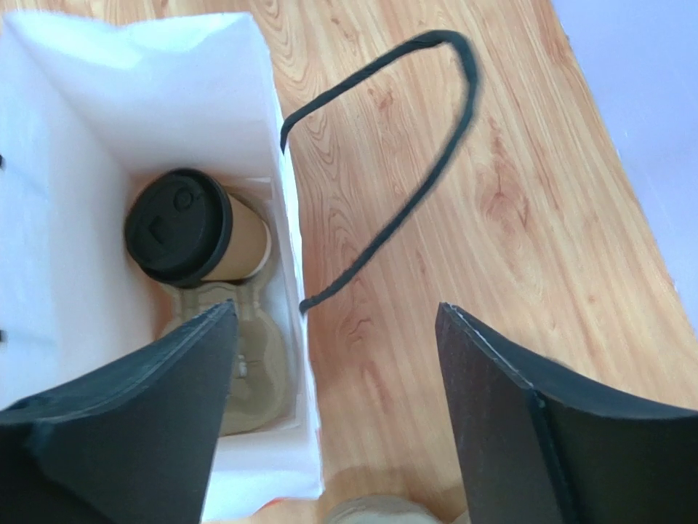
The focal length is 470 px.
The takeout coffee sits 21.0 cm from the gripper's fingertips.
